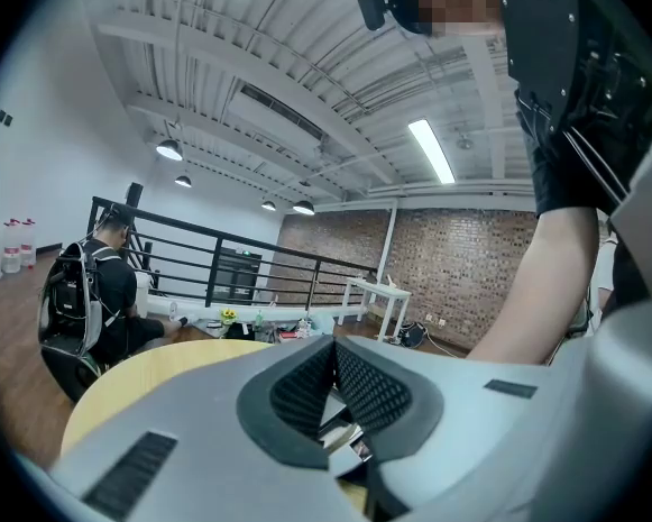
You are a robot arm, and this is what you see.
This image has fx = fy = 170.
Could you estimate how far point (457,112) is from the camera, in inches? about 70.9 inches
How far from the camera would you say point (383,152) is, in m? about 3.295 metres
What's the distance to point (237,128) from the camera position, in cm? about 335.8 centimetres
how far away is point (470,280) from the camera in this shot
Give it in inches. about 132.3 inches
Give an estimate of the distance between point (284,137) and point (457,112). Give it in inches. about 135.5 inches
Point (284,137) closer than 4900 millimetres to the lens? yes
